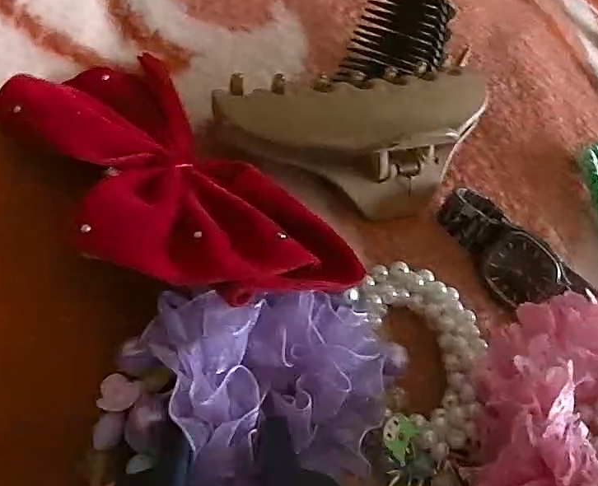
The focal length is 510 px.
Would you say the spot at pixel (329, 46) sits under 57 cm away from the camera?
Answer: yes
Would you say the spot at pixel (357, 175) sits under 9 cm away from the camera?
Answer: no
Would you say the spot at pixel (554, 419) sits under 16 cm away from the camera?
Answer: yes
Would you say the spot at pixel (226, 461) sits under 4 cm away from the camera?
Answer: no
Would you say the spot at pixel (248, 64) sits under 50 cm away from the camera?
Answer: yes
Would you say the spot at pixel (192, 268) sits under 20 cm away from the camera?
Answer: yes
